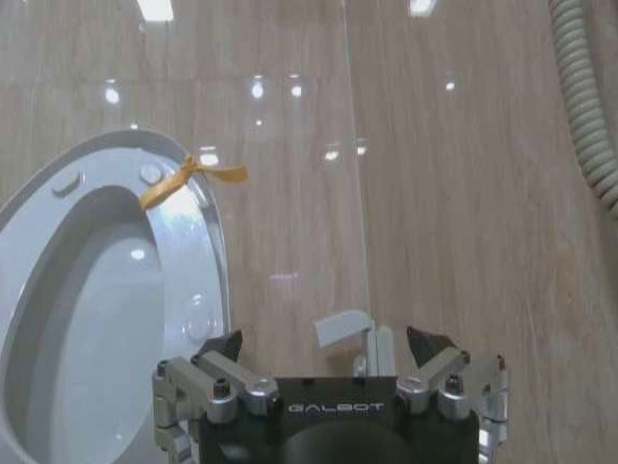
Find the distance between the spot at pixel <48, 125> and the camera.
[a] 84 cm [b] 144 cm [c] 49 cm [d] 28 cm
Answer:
a
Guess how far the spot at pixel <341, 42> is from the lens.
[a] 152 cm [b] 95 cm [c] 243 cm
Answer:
b
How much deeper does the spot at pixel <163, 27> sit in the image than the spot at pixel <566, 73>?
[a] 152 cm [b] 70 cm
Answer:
b
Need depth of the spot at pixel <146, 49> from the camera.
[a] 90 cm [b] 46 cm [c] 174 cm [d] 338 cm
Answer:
a
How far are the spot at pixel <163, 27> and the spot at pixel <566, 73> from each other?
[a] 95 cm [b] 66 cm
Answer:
a
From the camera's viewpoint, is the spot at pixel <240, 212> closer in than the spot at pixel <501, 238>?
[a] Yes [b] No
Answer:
b
